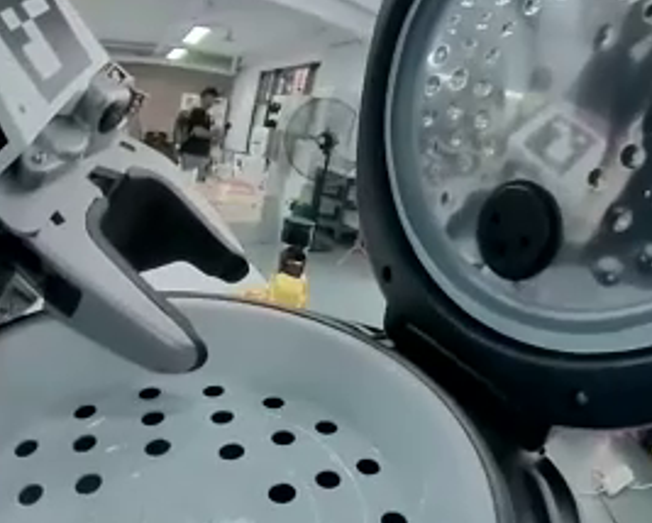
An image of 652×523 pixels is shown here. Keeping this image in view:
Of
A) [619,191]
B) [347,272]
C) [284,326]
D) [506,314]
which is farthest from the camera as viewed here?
[347,272]

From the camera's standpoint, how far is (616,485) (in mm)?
1056

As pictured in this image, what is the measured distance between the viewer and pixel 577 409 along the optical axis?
4.57 inches

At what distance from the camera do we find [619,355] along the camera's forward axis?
101mm

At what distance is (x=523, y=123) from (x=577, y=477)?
1718 mm

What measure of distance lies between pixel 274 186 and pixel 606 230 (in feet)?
17.006

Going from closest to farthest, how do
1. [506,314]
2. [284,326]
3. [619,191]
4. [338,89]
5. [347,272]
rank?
[619,191] → [506,314] → [284,326] → [347,272] → [338,89]

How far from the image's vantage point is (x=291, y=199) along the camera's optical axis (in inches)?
192.83

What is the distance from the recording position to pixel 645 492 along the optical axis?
1.031 meters

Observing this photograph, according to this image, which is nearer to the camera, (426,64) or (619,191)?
(619,191)

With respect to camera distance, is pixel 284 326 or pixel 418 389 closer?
pixel 418 389

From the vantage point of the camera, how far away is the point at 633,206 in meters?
0.116

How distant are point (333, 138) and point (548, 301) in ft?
13.654

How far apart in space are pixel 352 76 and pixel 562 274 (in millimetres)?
5305

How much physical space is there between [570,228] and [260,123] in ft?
20.020

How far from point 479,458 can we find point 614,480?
1.746 meters

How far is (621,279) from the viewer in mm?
115

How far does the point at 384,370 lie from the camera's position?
0.565ft

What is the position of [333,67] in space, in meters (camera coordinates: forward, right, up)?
(5.393, -0.035, 2.669)

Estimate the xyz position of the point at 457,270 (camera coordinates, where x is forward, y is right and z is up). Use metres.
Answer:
(0.184, 0.065, -0.002)

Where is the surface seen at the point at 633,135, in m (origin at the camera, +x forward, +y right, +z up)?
(0.117, 0.110, 0.060)

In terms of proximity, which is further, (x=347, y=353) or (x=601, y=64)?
(x=347, y=353)

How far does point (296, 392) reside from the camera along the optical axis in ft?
0.616
